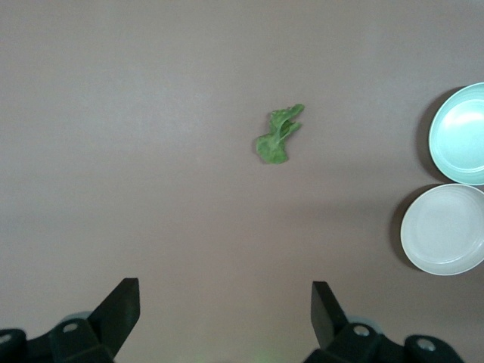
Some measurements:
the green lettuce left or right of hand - Right
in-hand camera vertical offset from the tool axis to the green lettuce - 4.8 inches up
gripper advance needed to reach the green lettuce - 16.3 inches
